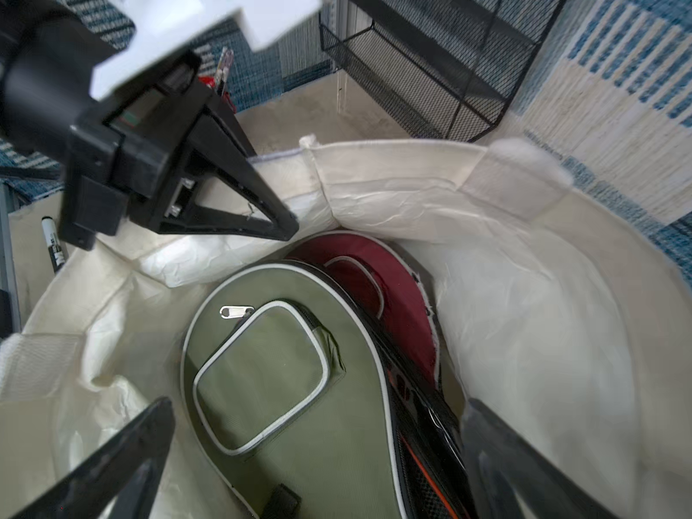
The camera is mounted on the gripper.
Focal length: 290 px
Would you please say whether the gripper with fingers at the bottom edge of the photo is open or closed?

It is open.

How far from the camera would you say point (73, 392) is?

It's roughly 18.0 cm from the lens.

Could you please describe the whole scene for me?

The view looks down into a large off-white fabric container holding an olive green case with pale trim, with a dark red case and a black one beside it. A black and white robotic arm reaches in from the upper left. Behind the container are a black mesh rack and blue and white patterned textiles.

Give me the range from the camera to the olive green fabric case at (267, 382).

Depth: 26.1 cm.

Point (83, 334) to the olive green fabric case at (267, 382), how far?

Approximately 14.4 cm.

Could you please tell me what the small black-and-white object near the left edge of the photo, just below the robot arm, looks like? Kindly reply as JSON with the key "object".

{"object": "marker pen"}

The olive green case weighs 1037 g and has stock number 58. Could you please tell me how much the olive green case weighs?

The olive green case weighs 1037 g.

